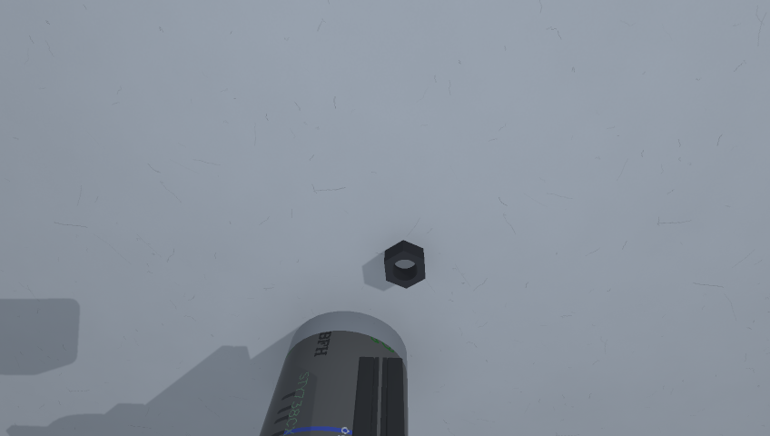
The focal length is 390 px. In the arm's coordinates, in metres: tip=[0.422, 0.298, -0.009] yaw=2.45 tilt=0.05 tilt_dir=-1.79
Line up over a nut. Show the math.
Nut: at (406, 273)
Spot straight below the gripper: (386, 263)
Error right in the picture: about 0.010 m
Error up in the picture: about -0.010 m
Picture right, in the arm's axes = (cos(yaw), sin(yaw)) = (cos(2.45), sin(2.45)) = (-0.770, 0.638)
Picture up, in the arm's axes = (-sin(yaw), cos(yaw)) = (-0.638, -0.770)
Move = error right * picture right + error up * picture up = 0.010 * (-0.770, 0.638) + (-0.010) * (-0.638, -0.770) = (-0.001, 0.014) m
New position = tip + move = (0.422, 0.298) + (-0.001, 0.014) = (0.421, 0.312) m
Distance to move = sqrt((-0.001)^2 + 0.014^2) = 0.014 m
Lined up to begin with (within 0.02 m)? 0.014 < 0.02, so yes
